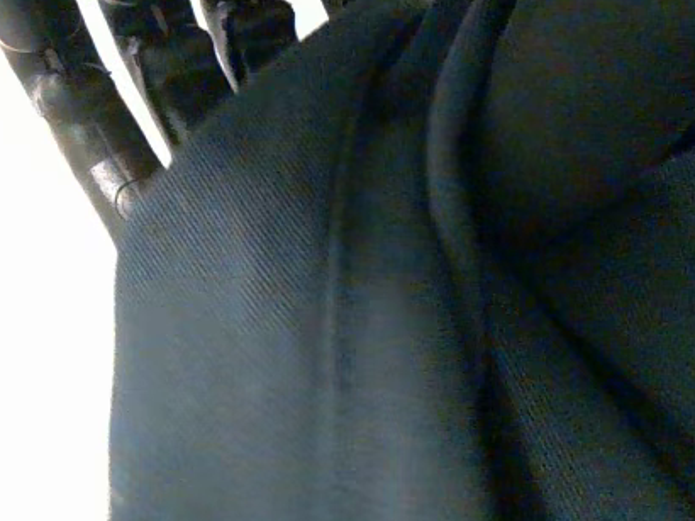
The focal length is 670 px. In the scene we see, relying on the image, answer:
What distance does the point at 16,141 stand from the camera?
1.677 feet

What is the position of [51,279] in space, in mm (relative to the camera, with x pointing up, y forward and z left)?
(-14, 505, 228)

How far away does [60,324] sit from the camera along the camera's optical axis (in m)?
0.50

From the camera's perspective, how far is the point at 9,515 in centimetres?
48.6

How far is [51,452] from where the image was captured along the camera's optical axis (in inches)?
19.51

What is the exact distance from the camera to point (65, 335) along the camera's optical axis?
504 mm

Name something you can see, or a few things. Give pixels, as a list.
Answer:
- dark cloth [465,357]

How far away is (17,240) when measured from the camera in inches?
19.80

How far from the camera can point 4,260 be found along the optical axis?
1.639 feet

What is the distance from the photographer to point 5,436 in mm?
490
